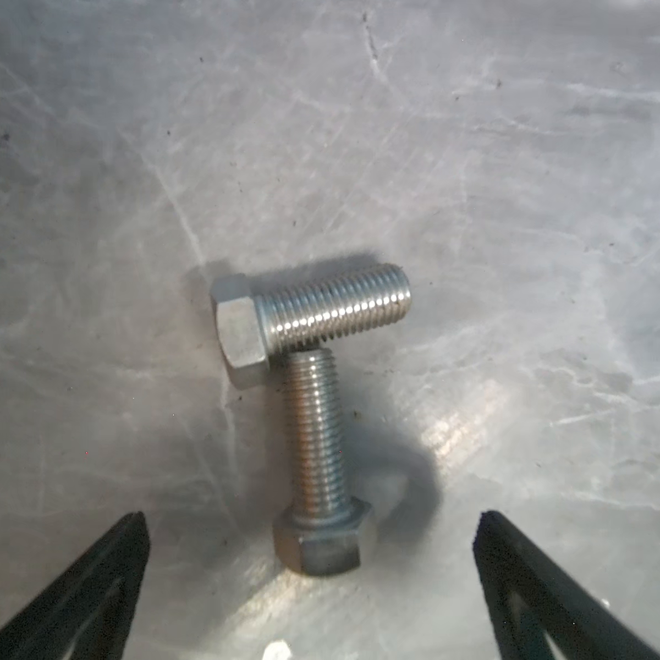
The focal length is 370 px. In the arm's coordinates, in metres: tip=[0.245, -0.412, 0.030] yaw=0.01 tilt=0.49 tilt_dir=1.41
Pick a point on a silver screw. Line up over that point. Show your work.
Silver screw: at (324, 532)
Spot straight below the gripper: (310, 537)
Gap right in the image ~ 0.003 m
Gap up in the image ~ 0.004 m
Image right, in the arm's axes = (cos(yaw), sin(yaw)) = (cos(0.01), sin(0.01)) = (1.000, 0.010)
Image up, in the arm's axes = (-sin(yaw), cos(yaw)) = (-0.010, 1.000)
Move = gap right * image right + gap up * image up = 0.003 * (1.000, 0.010) + 0.004 * (-0.010, 1.000) = (0.003, 0.004) m
Goal = tip + move = (0.245, -0.412) + (0.003, 0.004) = (0.248, -0.408) m
Length of the move = sqrt(0.003**2 + 0.004**2) = 0.005 m
Lined up before moving (within 0.02 m)? 0.005 < 0.02, so yes
